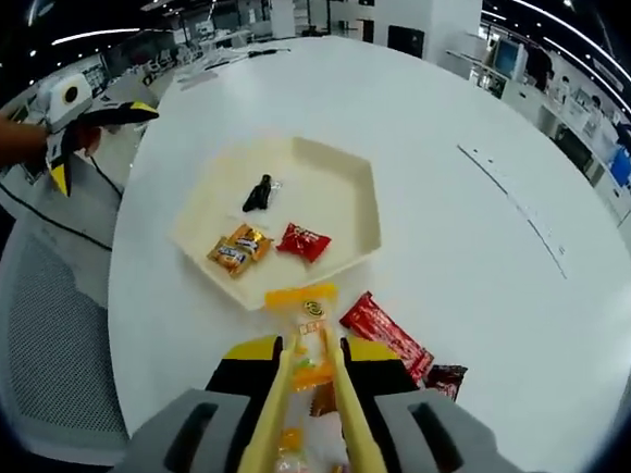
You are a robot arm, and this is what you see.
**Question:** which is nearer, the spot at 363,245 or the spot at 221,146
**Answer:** the spot at 363,245

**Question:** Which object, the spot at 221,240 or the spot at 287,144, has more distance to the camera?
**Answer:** the spot at 287,144

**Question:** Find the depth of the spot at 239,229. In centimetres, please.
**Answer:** 22.3 cm

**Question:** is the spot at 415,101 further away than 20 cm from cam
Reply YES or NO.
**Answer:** YES

